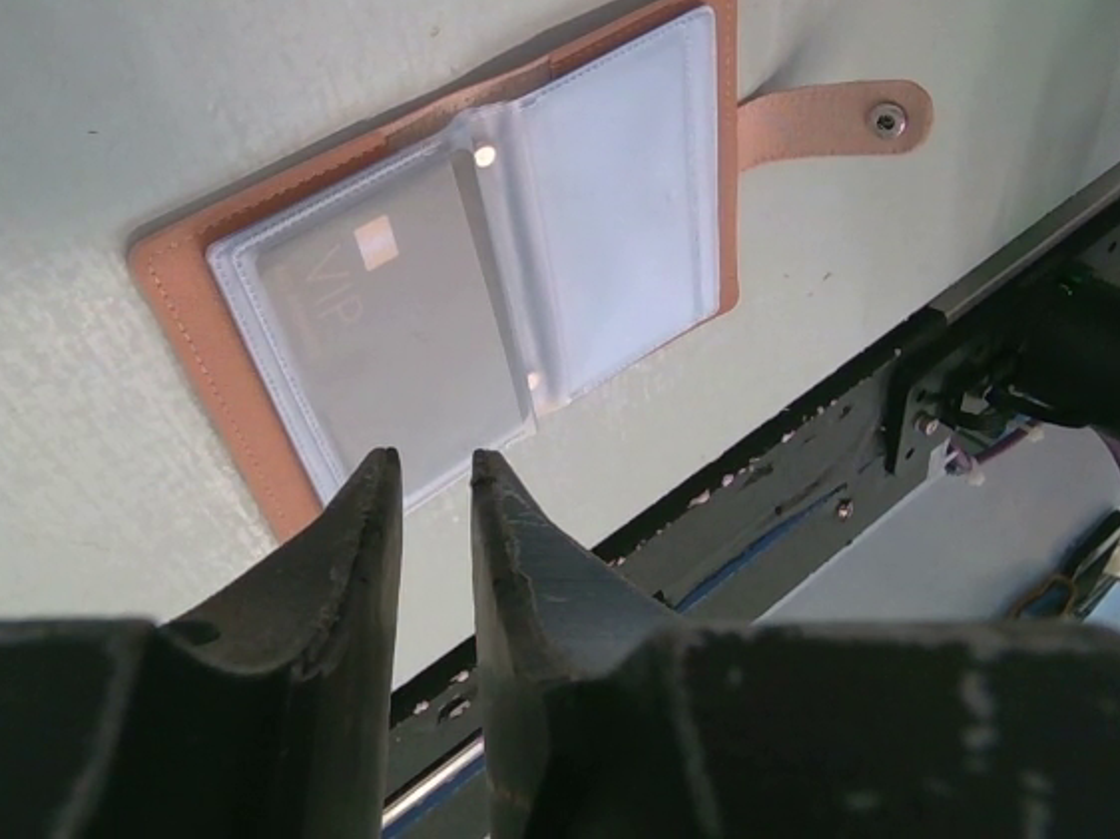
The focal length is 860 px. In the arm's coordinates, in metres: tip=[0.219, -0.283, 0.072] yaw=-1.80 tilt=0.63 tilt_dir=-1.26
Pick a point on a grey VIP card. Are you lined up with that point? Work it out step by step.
Grey VIP card: pixel (391, 309)
Where the gripper would land, going straight down: (300, 329)
Gap right in the picture ≈ 0.022 m
Gap up in the picture ≈ -0.002 m
Picture right, in the arm's axes = (cos(yaw), sin(yaw)) = (cos(-1.80), sin(-1.80)) = (-0.227, -0.974)
Picture up, in the arm's axes = (-sin(yaw), cos(yaw)) = (0.974, -0.227)
Move = gap right × picture right + gap up × picture up = 0.022 × (-0.227, -0.974) + (-0.002) × (0.974, -0.227) = (-0.007, -0.021) m
Goal = tip + move = (0.219, -0.283) + (-0.007, -0.021) = (0.212, -0.304) m
Length of the move = √((-0.007)² + (-0.021)²) = 0.022 m
Lined up (within 0.02 m)? 0.022 ≥ 0.02, so no
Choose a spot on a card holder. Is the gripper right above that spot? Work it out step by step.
Card holder: pixel (473, 264)
Where the gripper would land, going straight down: (300, 329)
Gap right in the picture ≈ 0.045 m
Gap up in the picture ≈ 0.004 m
Picture right, in the arm's axes = (cos(yaw), sin(yaw)) = (cos(-1.80), sin(-1.80)) = (-0.227, -0.974)
Picture up, in the arm's axes = (-sin(yaw), cos(yaw)) = (0.974, -0.227)
Move = gap right × picture right + gap up × picture up = 0.045 × (-0.227, -0.974) + 0.004 × (0.974, -0.227) = (-0.006, -0.045) m
Goal = tip + move = (0.219, -0.283) + (-0.006, -0.045) = (0.213, -0.328) m
Length of the move = √((-0.006)² + (-0.045)²) = 0.045 m
Lined up (within 0.02 m)? 0.045 ≥ 0.02, so no
